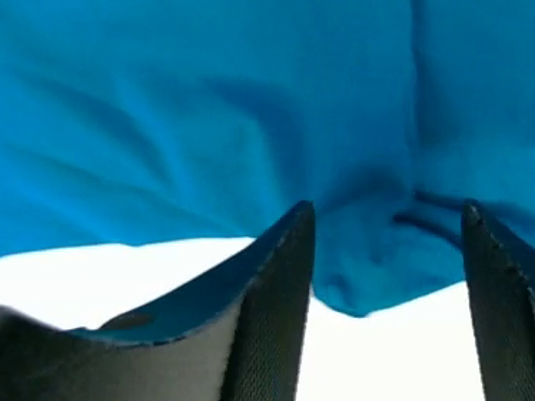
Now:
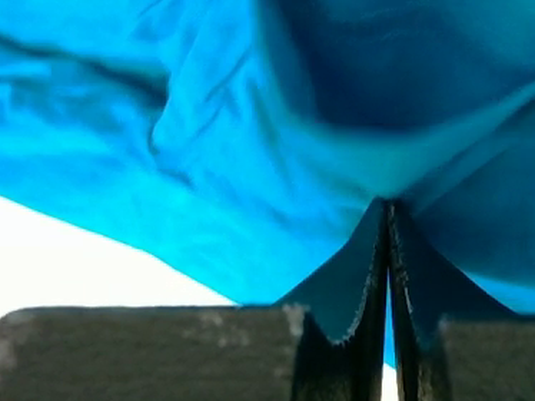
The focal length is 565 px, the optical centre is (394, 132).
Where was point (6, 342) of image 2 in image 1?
on the gripper
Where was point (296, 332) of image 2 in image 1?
on the gripper
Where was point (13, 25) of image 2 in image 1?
out of view
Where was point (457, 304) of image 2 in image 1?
on the gripper
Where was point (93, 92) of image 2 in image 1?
out of view
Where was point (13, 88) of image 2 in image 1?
out of view
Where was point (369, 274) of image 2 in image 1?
on the gripper
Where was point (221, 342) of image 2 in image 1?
on the gripper
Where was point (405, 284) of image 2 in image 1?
on the gripper
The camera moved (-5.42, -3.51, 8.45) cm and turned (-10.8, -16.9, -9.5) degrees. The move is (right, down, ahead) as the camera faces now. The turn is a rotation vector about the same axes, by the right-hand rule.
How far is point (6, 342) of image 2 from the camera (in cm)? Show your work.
Match in image 1: it moves with the camera, so can't triangulate
Estimated depth ≈ 3.3 cm
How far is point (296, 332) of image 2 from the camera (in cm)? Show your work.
Match in image 1: it moves with the camera, so can't triangulate
Estimated depth ≈ 3.4 cm
